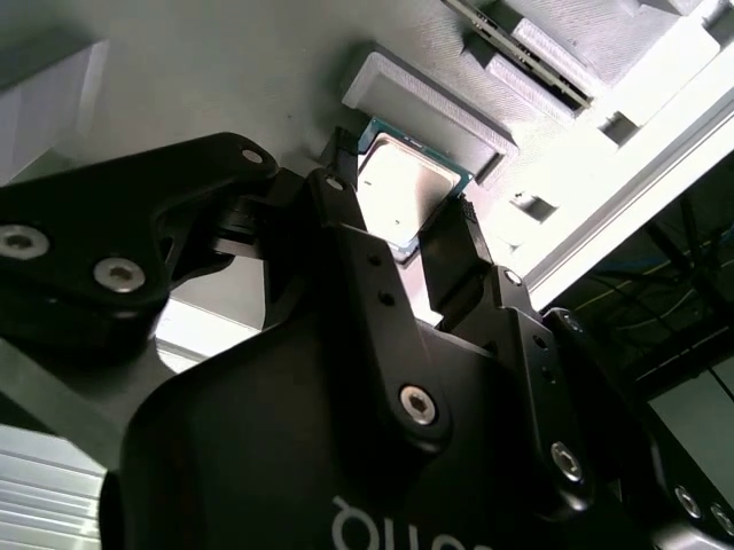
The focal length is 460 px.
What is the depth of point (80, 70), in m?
0.132
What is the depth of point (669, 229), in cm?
113.4
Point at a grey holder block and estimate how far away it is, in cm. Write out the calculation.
Position in the image: (388, 91)
Endpoints: (355, 71), (509, 162)
Apparent span = √((509 - 355)² + (162 - 71)²) = 179 px
Actual span ≈ 5.8 cm
Depth = focal length · actual span / apparent span = 460 · 5.8 / 179 = 14.9 cm
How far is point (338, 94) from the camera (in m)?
0.147
